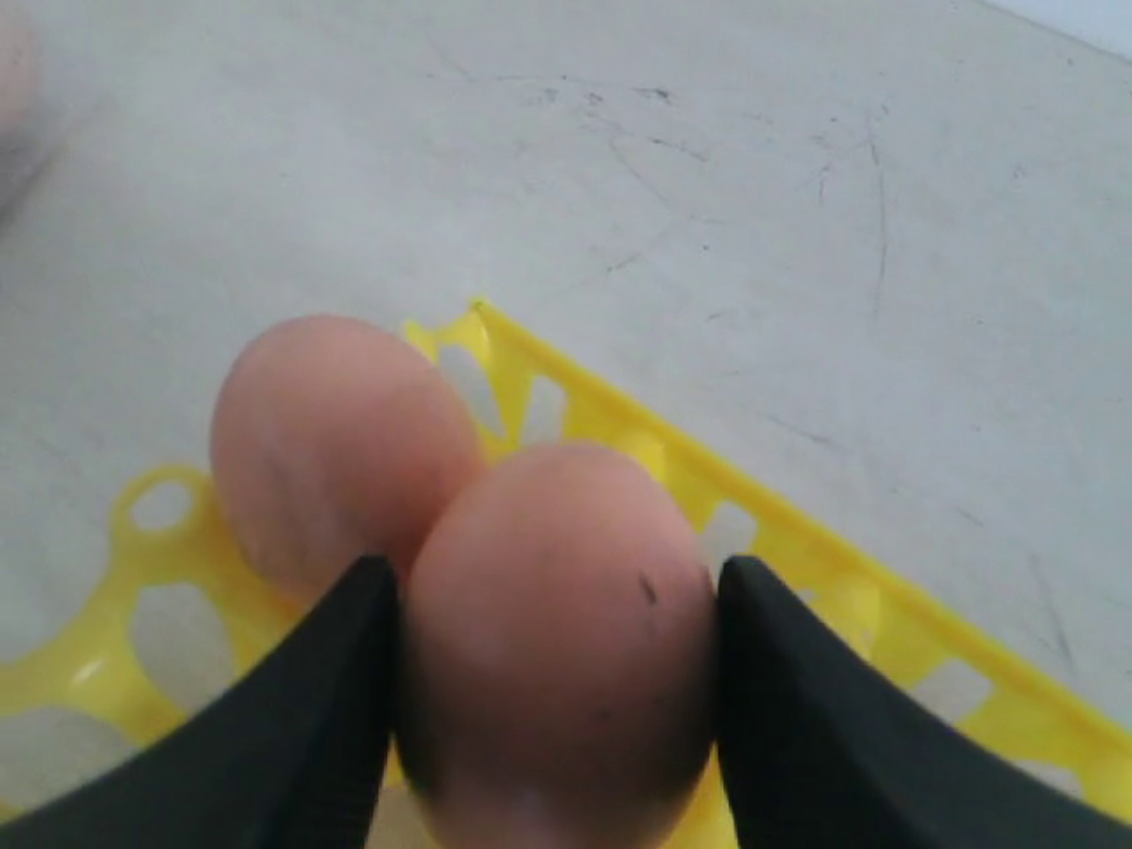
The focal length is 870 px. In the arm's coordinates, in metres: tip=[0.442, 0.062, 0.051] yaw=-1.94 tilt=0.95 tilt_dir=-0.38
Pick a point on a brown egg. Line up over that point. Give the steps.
Brown egg: at (554, 665)
Spot straight below the gripper: (559, 620)
Gap right in the image ≈ -0.001 m
Gap up in the image ≈ -0.013 m
Image right, in the arm's axes = (cos(yaw), sin(yaw)) = (cos(-1.94), sin(-1.94)) = (-0.361, -0.933)
Image up, in the arm's axes = (-sin(yaw), cos(yaw)) = (0.933, -0.361)
Move = gap right × image right + gap up × image up = -0.001 × (-0.361, -0.933) + (-0.013) × (0.933, -0.361) = (-0.012, 0.006) m
Goal = tip + move = (0.442, 0.062) + (-0.012, 0.006) = (0.430, 0.068) m
Length of the move = √((-0.012)² + 0.006²) = 0.013 m
Already lined up (within 0.02 m)? 0.013 < 0.02, so yes
